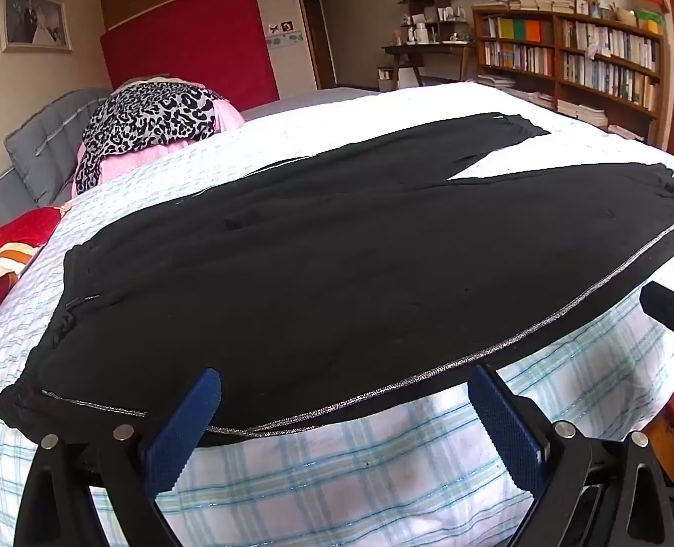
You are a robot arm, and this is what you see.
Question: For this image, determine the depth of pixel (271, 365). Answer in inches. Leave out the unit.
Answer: 6.5

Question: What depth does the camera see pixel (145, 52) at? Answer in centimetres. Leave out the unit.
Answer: 221.9

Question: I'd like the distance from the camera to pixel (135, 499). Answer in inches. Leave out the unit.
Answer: 1.5

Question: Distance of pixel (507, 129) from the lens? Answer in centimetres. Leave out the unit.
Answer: 44.6

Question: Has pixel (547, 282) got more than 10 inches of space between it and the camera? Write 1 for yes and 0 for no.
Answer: 0

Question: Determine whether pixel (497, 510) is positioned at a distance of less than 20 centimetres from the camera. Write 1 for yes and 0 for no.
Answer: 1

